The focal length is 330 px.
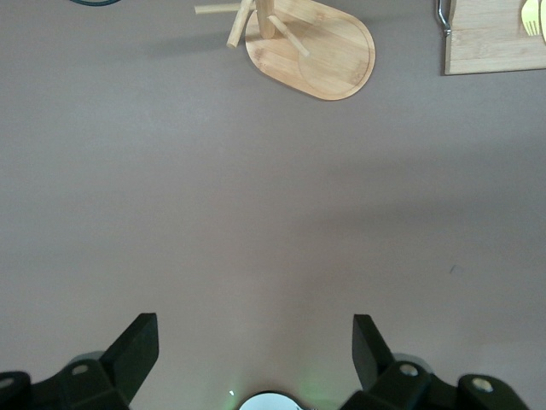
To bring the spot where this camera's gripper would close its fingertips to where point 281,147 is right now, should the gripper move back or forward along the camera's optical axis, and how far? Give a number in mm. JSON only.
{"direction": "forward", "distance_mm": 425}

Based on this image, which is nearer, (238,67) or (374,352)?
(374,352)

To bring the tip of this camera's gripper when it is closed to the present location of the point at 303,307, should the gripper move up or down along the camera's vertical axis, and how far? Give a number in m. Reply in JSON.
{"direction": "down", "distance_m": 0.136}

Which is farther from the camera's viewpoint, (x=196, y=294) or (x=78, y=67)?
(x=196, y=294)

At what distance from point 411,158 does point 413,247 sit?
0.170 m

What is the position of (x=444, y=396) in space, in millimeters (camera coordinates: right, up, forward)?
(51, -57, 99)

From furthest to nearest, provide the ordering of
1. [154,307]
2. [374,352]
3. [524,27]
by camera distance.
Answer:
[154,307] > [524,27] > [374,352]

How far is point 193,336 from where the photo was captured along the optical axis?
2.209 feet

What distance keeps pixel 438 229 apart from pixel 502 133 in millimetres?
202

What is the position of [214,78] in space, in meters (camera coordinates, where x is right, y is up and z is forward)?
(-0.104, 0.222, 0.562)

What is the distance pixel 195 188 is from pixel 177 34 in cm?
26.0

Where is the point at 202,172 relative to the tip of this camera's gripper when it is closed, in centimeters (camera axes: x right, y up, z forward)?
(-12.2, 12.8, 43.4)

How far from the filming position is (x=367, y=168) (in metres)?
0.598

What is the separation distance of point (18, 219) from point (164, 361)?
1.298 ft

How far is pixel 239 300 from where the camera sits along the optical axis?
0.656 meters

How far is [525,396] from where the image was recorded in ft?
2.332

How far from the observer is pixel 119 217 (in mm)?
615

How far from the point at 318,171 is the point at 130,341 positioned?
0.507 meters

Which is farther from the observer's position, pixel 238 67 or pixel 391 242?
pixel 391 242

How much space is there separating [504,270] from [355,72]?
1.579ft

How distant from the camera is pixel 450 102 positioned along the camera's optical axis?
0.574 meters

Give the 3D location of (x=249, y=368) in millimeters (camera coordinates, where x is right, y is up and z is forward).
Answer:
(-55, -336, 692)

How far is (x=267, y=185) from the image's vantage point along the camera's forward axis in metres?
0.604

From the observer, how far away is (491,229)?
62.6cm

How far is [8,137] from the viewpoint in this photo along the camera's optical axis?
0.580 metres

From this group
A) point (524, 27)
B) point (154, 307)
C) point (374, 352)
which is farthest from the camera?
point (154, 307)

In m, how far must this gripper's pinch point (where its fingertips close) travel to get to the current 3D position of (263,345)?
0.560
